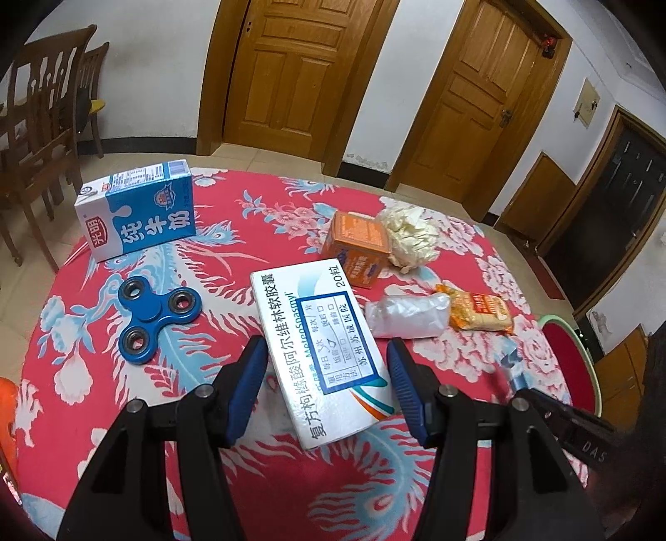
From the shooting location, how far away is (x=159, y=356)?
0.443 feet

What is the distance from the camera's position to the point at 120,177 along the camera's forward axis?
149mm

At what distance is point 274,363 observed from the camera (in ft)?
0.338

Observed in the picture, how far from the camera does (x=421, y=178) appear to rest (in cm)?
189.3

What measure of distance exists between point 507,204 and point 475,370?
89.95 inches

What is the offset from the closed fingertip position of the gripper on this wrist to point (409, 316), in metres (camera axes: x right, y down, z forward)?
(0.058, -0.005, 0.050)

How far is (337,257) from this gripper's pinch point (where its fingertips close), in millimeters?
88

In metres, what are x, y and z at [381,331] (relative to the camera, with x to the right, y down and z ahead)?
(0.038, 0.041, 0.184)

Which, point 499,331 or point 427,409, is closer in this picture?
point 427,409

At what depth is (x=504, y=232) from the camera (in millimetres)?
2004

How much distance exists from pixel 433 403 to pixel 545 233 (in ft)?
9.681

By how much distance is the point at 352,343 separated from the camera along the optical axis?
0.116m

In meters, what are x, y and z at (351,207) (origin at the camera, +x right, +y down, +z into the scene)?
(0.027, -0.086, 0.319)

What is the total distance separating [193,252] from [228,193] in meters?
0.105

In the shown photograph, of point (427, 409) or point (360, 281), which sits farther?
point (360, 281)

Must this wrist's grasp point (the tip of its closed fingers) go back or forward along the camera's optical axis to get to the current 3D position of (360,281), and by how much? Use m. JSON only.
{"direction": "forward", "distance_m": 0.090}

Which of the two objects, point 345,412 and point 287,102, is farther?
point 287,102

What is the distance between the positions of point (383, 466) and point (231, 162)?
1.716 m

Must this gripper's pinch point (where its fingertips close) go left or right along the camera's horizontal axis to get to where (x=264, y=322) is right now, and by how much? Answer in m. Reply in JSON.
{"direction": "left", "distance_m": 0.029}

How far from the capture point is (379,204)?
1.138 ft

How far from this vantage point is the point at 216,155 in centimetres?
146.9

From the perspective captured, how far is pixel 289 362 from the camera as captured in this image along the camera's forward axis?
10.4cm

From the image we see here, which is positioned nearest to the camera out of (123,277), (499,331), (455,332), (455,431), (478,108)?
(455,431)

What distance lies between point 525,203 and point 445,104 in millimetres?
1157

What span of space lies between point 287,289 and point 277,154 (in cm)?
182.2

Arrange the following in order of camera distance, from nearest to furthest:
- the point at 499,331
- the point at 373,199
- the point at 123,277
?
the point at 123,277, the point at 499,331, the point at 373,199

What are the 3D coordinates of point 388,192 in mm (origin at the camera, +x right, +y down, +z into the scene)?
(407, -582, 1709)
